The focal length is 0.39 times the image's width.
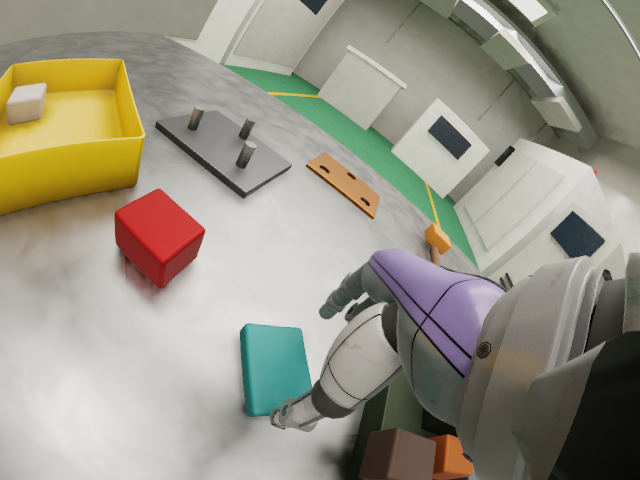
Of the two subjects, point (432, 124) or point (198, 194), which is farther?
point (432, 124)

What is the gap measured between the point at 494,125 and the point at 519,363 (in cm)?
916.7

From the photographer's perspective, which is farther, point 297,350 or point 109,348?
point 297,350

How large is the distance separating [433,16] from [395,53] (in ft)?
6.441

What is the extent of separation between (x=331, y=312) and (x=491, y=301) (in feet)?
0.499

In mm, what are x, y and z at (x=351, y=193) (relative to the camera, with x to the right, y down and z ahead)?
(59, -87, 461)

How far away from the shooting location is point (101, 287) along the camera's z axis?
131 mm

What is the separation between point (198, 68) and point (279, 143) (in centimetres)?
39.5

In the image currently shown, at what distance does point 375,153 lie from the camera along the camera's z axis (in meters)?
4.908

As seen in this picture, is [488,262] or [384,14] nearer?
[488,262]

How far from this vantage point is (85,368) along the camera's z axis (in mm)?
92

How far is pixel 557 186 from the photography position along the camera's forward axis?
3.107 metres

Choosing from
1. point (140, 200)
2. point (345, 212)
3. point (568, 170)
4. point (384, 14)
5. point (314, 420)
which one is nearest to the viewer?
point (314, 420)

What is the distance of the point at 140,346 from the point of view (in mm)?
127

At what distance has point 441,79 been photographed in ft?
19.878

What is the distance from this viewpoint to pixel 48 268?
0.344ft

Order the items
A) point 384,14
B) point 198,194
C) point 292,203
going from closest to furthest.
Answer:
1. point 198,194
2. point 292,203
3. point 384,14

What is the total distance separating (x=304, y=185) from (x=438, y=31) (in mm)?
8873

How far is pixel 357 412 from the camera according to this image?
18.5 centimetres

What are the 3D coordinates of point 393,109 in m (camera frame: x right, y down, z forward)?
(2.383, -4.231, 7.077)

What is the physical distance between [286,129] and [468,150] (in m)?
6.831

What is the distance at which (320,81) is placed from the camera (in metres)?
7.258

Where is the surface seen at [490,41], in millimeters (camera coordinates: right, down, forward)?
(3940, -4587, 3463)
